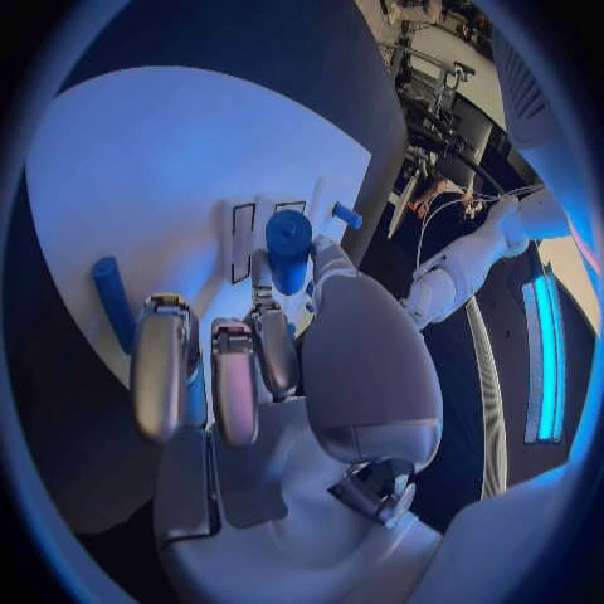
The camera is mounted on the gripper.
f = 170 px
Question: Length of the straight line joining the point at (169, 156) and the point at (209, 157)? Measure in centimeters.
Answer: 2.5 cm

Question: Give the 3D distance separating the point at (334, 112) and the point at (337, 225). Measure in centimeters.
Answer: 16.2 cm

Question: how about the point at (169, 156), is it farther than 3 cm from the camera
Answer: Yes

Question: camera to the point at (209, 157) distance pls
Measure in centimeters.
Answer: 8.0 cm

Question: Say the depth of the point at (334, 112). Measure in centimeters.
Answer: 13.5 cm

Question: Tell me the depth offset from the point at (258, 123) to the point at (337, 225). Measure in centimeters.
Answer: 19.4 cm

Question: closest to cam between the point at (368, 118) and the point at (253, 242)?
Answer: The point at (253, 242)

